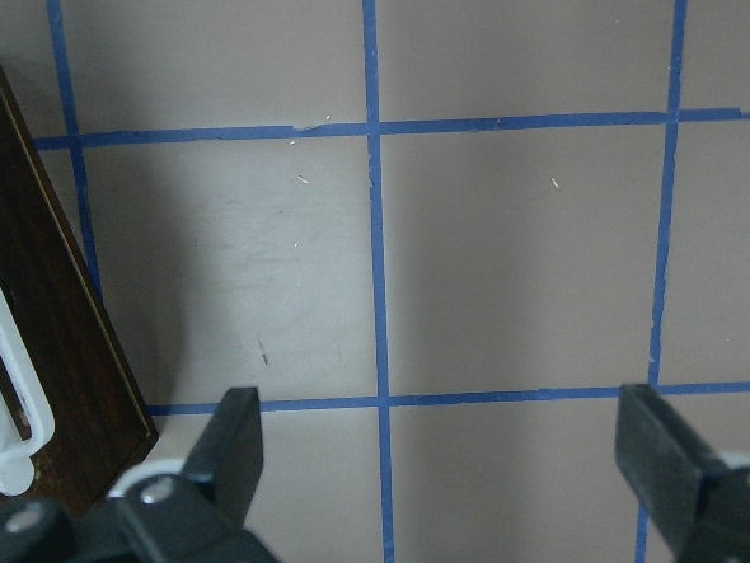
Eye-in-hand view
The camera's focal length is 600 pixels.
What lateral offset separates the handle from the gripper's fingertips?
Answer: left by 24.2 cm
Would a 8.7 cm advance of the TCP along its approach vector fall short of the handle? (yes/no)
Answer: yes
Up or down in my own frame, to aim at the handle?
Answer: down
